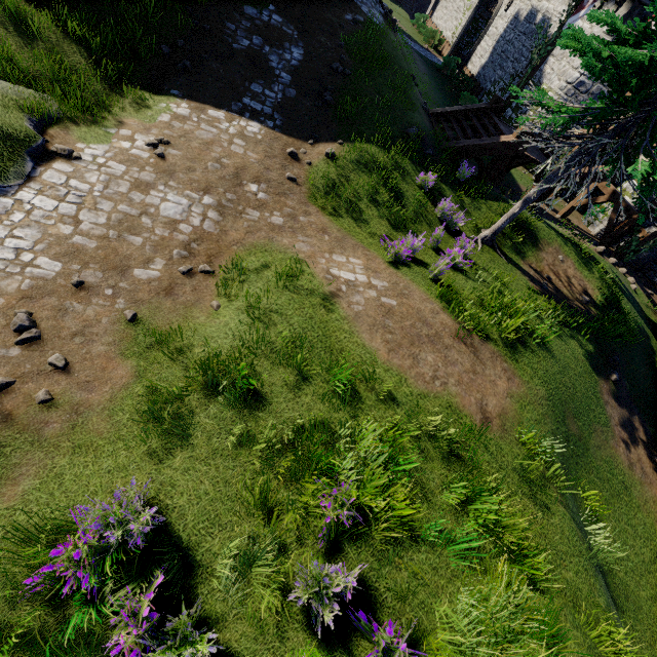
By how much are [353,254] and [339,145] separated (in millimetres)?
4199

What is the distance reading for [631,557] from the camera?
21.8ft

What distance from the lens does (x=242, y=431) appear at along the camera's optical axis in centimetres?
450

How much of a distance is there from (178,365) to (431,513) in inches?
164

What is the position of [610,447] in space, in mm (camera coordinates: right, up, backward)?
(6909, -2907, -8055)

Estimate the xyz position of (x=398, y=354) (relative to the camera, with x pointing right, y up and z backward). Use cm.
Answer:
(125, -46, -583)

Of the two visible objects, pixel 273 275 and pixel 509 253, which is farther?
pixel 509 253

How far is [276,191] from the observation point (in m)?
8.17

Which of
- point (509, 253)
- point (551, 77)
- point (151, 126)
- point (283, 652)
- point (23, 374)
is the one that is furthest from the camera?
point (551, 77)

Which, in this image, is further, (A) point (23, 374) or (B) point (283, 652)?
(A) point (23, 374)

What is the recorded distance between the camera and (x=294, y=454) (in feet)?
13.9

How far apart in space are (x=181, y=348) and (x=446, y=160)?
35.9 feet

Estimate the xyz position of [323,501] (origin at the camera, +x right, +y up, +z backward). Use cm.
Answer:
(-5, -206, -391)

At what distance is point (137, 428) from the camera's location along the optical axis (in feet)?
12.8

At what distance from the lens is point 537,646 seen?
3.38 metres

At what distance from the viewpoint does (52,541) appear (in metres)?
3.30

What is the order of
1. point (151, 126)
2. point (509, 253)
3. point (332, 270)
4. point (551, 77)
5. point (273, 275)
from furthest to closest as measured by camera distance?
point (551, 77) → point (509, 253) → point (151, 126) → point (332, 270) → point (273, 275)

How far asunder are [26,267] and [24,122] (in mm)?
3262

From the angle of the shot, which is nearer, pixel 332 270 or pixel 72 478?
pixel 72 478

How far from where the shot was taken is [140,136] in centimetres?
742

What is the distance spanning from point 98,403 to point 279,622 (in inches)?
135

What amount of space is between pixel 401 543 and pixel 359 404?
1.87 metres

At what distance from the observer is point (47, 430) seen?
399 centimetres
